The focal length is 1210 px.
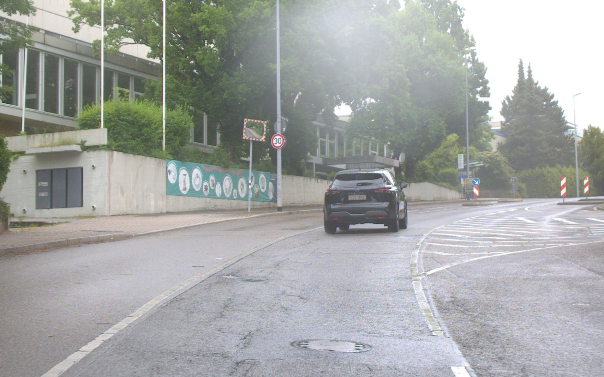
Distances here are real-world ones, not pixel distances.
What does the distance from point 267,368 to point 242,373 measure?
338 mm

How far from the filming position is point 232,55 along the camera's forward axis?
180ft

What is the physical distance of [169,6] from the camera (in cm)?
5327

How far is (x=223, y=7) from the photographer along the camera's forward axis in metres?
55.3

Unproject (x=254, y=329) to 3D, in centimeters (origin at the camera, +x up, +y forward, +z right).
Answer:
(-140, 1215, -48)

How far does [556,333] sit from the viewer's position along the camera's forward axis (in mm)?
12176

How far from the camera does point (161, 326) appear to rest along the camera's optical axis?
40.3 feet

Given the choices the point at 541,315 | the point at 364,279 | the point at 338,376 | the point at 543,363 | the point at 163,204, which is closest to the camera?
the point at 338,376

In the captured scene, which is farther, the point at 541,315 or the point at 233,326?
the point at 541,315

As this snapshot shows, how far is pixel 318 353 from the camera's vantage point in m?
10.6

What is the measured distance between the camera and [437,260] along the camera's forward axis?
20794mm

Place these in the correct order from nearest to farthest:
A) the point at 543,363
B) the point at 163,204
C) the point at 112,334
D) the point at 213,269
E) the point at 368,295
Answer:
the point at 543,363, the point at 112,334, the point at 368,295, the point at 213,269, the point at 163,204

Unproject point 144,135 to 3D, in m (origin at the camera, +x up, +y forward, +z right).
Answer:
(2.04, 46.98, -6.13)

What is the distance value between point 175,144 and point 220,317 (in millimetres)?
36933

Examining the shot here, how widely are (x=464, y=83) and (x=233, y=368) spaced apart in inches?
2775

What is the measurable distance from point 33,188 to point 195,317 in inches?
1389

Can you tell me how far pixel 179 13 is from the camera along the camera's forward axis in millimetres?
55145

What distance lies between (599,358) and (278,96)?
45376 mm

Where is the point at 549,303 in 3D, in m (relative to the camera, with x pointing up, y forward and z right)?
(-1.37, 14.56, 2.97)

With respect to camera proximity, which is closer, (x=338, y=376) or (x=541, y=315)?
(x=338, y=376)

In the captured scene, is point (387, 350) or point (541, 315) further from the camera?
point (541, 315)

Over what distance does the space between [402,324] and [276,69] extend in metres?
42.7

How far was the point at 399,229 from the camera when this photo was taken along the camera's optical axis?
2885 centimetres
